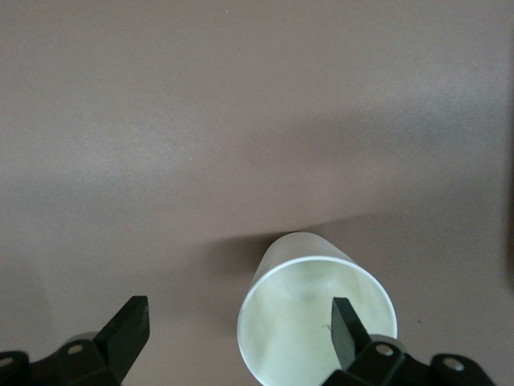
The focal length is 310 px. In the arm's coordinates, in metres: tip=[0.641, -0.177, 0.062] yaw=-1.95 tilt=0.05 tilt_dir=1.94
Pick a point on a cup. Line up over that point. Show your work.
Cup: at (286, 349)
Where the gripper would land: (240, 314)
Error right in the picture ≈ 0.025 m
Error up in the picture ≈ -0.031 m
Picture right, in the arm's axes = (cos(yaw), sin(yaw)) = (cos(-1.95), sin(-1.95)) = (-0.370, -0.929)
Picture up, in the arm's axes = (-sin(yaw), cos(yaw)) = (0.929, -0.370)
Move = error right × picture right + error up × picture up = 0.025 × (-0.370, -0.929) + (-0.031) × (0.929, -0.370) = (-0.038, -0.012) m
New position = tip + move = (0.641, -0.177) + (-0.038, -0.012) = (0.603, -0.189) m
Length of the move = √((-0.038)² + (-0.012)²) = 0.040 m
Already lined up (within 0.02 m)? 0.040 ≥ 0.02, so no
